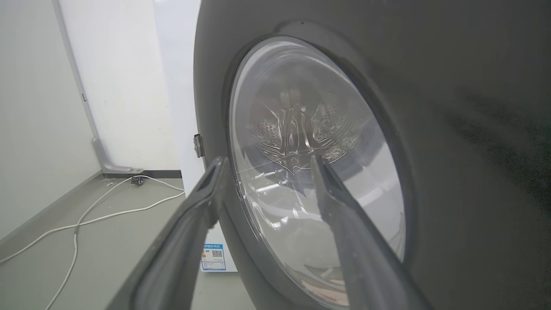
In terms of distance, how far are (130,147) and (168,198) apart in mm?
354

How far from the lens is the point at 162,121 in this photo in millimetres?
1026

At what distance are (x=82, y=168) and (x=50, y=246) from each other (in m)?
0.38

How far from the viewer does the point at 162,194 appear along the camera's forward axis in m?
1.03

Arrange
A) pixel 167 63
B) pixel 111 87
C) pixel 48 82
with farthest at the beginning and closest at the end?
1. pixel 111 87
2. pixel 48 82
3. pixel 167 63

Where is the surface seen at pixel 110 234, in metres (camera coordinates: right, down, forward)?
(-0.639, 0.334, 0.799)

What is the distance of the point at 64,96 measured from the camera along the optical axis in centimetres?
87.3

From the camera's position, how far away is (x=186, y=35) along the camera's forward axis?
37.9cm

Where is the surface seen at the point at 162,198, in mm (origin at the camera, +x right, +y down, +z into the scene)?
(-537, 240, 1002)

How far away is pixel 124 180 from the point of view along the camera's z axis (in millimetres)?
1133

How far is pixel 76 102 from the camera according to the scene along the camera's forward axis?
3.072 ft

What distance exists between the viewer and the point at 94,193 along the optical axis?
3.367 feet

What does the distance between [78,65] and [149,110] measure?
0.36m

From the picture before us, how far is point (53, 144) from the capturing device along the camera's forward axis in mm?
835

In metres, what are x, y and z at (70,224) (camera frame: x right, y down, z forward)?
(-0.847, 0.317, 0.834)

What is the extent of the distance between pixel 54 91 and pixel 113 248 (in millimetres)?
690

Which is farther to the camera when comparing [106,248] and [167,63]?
[106,248]

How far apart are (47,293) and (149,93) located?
801 mm

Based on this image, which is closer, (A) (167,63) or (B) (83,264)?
(A) (167,63)

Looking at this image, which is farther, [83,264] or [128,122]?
[128,122]

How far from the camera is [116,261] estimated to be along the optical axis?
68.9cm

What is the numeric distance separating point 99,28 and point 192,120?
32.99 inches

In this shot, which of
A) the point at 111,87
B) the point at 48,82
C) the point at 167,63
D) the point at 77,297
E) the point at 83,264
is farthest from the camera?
the point at 111,87
